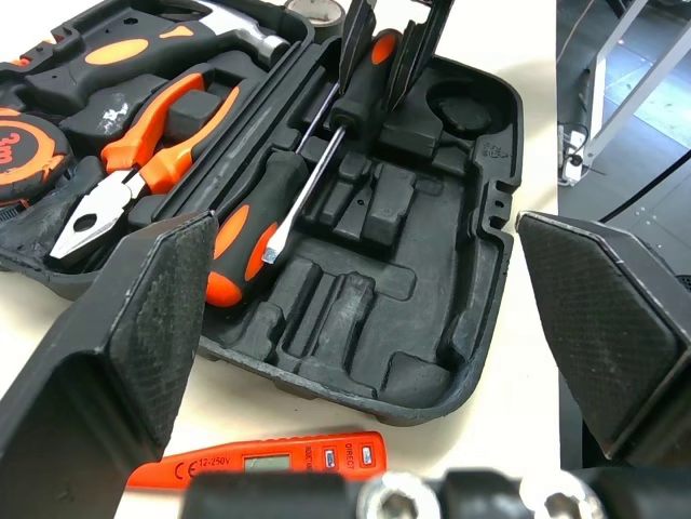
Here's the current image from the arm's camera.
please estimate depth for point (498,441)
1. 0.30m
2. 0.18m
Answer: 2.
Report the depth value at point (476,204).
1. 0.03m
2. 0.23m
3. 0.06m
4. 0.12m
Answer: 2.
Looking at this photo, what's the depth of point (270,77)?
1. 0.25m
2. 0.16m
Answer: 1.
distance from camera to point (67,70)?
1. 0.07m
2. 0.23m
3. 0.12m
Answer: 2.
